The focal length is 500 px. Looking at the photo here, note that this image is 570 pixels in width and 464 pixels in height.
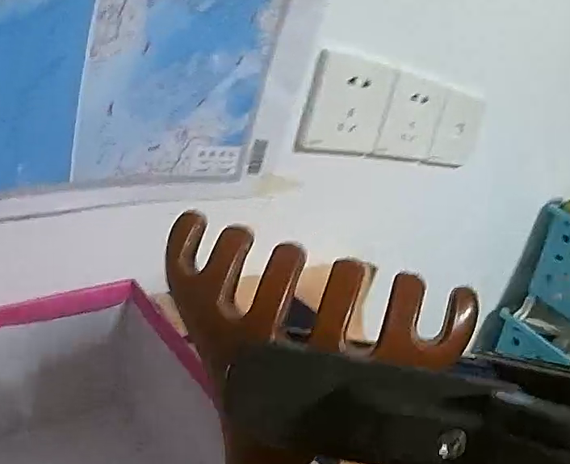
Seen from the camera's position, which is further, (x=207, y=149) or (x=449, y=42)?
(x=449, y=42)

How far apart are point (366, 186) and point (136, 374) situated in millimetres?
283

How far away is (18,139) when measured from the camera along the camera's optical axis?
0.854 ft

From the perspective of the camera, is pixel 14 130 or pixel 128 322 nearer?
pixel 14 130

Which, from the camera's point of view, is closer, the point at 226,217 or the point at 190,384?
the point at 190,384

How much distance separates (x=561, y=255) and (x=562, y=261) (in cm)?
1.1

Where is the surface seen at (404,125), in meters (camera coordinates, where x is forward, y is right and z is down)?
(0.455, 0.110, -0.104)

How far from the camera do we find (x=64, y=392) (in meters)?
0.28

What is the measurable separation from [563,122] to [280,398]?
75.9cm

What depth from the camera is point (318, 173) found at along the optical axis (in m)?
0.43

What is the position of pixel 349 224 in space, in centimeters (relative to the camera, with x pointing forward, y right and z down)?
(48.6, 6.3, -0.8)

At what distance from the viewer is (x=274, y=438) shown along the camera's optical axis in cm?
7.6

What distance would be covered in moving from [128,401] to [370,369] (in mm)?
274

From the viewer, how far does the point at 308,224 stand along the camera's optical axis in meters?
0.45

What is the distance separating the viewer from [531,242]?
2.640 ft

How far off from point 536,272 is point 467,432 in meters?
0.85

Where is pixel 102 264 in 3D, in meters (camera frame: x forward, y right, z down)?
(0.338, -0.129, 0.019)

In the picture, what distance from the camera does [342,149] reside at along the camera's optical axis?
16.69 inches

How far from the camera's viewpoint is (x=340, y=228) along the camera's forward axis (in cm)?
48.1

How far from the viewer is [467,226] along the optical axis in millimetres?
636

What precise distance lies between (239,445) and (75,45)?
0.25 m

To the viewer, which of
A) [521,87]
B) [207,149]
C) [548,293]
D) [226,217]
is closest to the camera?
[207,149]

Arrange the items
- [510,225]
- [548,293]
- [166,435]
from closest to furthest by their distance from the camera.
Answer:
[166,435] → [510,225] → [548,293]
